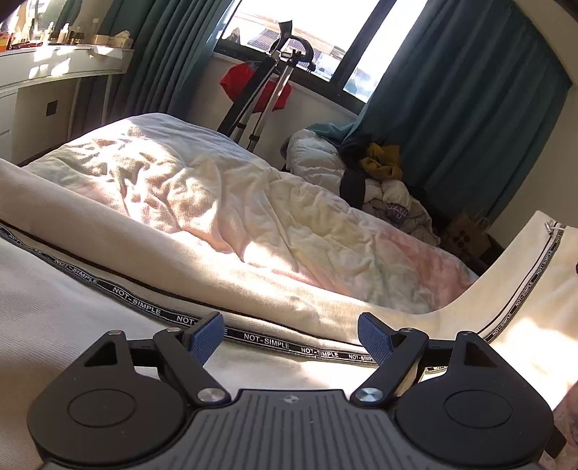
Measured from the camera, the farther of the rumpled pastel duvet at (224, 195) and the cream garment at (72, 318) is the rumpled pastel duvet.
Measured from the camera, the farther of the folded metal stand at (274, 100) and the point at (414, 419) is the folded metal stand at (274, 100).
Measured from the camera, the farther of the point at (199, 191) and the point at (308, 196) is the point at (308, 196).
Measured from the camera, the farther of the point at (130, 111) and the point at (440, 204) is the point at (440, 204).
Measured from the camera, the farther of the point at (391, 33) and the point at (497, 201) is the point at (497, 201).
